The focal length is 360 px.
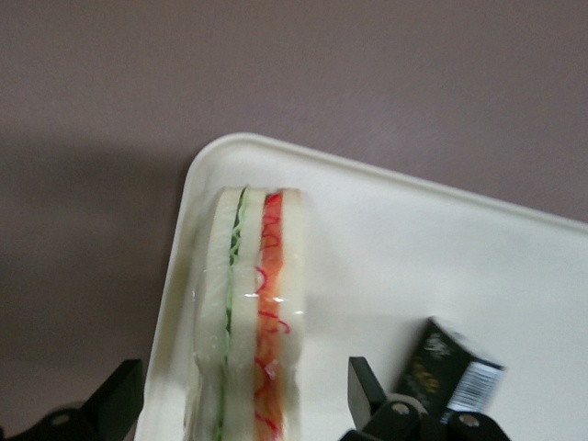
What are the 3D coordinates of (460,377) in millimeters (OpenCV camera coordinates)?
(95, 88, 206)

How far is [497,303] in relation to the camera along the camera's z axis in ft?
0.845

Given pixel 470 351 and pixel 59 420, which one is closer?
pixel 59 420

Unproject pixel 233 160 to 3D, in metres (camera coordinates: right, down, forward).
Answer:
(-0.038, -0.039, 0.215)

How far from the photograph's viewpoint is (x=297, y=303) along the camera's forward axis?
158mm

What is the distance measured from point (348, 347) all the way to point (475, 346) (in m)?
0.081

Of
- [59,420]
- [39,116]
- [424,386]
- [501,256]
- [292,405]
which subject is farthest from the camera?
[501,256]

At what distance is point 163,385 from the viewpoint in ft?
0.769

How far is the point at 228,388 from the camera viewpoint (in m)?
0.147

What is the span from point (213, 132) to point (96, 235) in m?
0.095

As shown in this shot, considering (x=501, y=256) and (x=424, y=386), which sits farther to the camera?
(x=501, y=256)

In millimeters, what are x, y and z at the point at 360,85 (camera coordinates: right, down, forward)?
(40, -86, 220)

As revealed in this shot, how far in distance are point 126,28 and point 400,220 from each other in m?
0.200

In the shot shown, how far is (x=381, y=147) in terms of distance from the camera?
22.8 centimetres

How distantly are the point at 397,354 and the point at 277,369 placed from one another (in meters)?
0.135

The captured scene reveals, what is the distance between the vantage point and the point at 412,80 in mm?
223

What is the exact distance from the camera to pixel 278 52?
21.1cm

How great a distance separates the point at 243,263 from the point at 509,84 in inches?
8.18

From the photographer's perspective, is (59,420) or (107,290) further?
(107,290)

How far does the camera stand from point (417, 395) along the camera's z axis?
23.2 centimetres

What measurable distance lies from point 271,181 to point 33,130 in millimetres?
138

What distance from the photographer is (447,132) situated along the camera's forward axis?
9.12 inches

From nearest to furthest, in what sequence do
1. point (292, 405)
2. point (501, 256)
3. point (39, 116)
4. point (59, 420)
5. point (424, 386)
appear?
1. point (59, 420)
2. point (292, 405)
3. point (39, 116)
4. point (424, 386)
5. point (501, 256)
